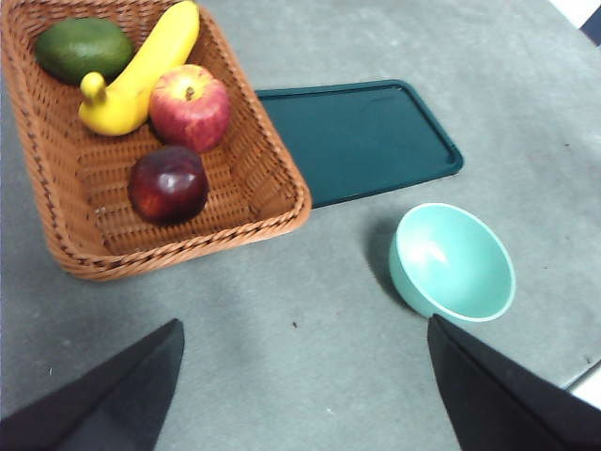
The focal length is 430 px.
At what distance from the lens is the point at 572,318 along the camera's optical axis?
1.564 ft

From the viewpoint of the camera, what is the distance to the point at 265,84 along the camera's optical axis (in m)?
0.516

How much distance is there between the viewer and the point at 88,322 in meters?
0.316

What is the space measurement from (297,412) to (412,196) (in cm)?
27.7

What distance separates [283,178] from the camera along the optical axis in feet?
1.229

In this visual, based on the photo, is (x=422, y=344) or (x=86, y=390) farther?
(x=422, y=344)

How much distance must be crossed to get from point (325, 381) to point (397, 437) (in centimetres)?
7.2

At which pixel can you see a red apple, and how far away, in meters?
(190, 105), 0.360 meters

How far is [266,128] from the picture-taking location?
15.33 inches

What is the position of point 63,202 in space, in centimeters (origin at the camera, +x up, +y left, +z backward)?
(1.7, 17.2, -30.1)

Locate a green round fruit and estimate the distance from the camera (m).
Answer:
(83, 48), 0.380 m

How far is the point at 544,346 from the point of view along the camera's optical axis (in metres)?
0.444

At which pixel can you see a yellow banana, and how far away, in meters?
(142, 70), 0.384 meters

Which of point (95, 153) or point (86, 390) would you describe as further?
point (95, 153)

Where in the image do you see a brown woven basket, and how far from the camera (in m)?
(273, 201), 0.379 m

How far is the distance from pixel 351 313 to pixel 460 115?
1.228 ft

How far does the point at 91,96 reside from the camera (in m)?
0.308

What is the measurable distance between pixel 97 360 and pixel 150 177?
0.137 metres

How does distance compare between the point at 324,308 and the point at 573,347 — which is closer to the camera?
the point at 324,308

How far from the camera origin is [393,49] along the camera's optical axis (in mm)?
651

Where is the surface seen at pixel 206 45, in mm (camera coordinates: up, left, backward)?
(186, 105, -442)
